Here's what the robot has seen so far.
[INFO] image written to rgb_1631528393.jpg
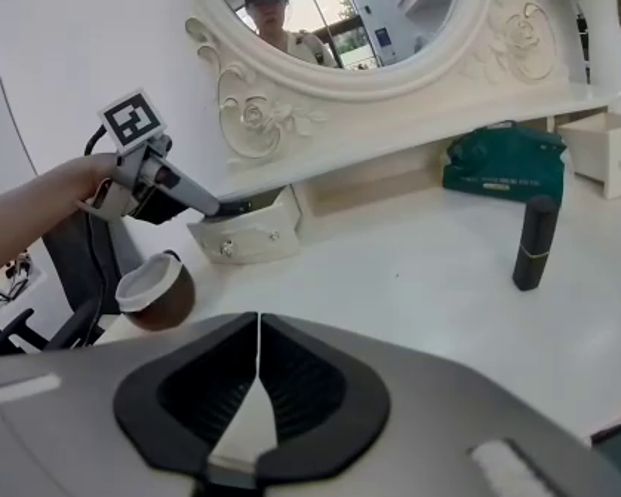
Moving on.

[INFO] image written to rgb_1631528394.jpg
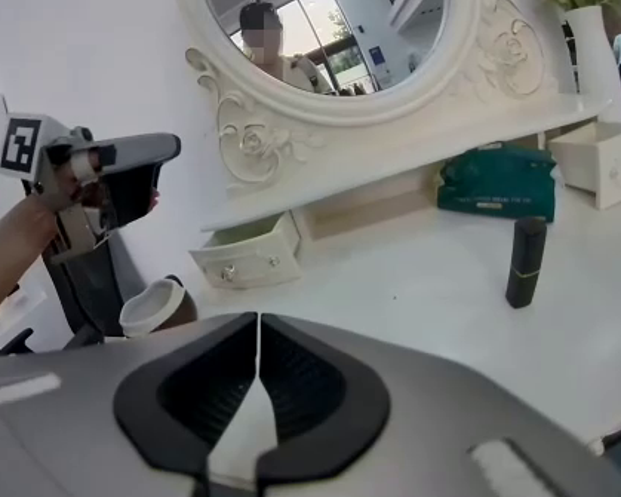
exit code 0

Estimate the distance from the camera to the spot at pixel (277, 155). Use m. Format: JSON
{"answer_m": 0.394}

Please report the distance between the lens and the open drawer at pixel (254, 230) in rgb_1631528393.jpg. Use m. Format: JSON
{"answer_m": 0.280}

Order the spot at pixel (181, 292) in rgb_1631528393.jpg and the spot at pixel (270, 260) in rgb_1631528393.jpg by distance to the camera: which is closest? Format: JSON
{"answer": "spot at pixel (181, 292) in rgb_1631528393.jpg"}

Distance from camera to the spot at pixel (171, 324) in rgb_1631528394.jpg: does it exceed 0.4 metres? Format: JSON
{"answer": false}

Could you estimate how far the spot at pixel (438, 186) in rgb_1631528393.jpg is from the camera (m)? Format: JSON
{"answer_m": 0.326}

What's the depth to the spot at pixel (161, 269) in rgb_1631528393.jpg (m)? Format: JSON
{"answer_m": 0.252}

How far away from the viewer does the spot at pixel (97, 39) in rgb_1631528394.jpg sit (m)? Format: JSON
{"answer_m": 0.264}

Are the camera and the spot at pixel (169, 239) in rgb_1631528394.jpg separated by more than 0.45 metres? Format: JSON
{"answer": true}

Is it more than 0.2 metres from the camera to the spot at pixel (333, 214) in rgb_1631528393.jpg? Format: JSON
{"answer": true}

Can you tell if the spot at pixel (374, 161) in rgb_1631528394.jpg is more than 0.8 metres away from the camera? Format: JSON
{"answer": false}

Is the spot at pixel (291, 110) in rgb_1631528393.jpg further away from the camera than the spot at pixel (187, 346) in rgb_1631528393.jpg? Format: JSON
{"answer": true}

